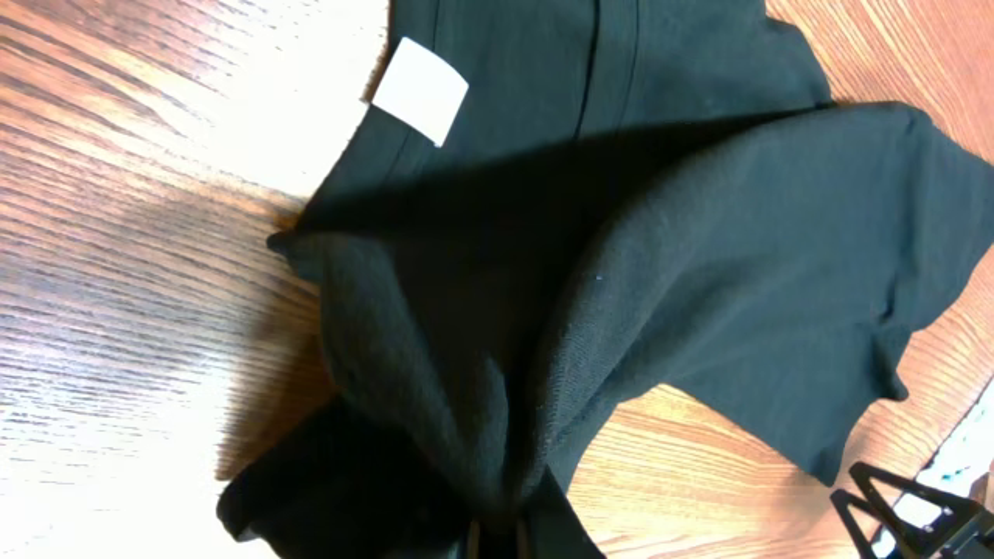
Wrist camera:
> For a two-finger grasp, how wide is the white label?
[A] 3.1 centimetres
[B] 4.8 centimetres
[A]
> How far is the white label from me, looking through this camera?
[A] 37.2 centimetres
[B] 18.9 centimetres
[B]
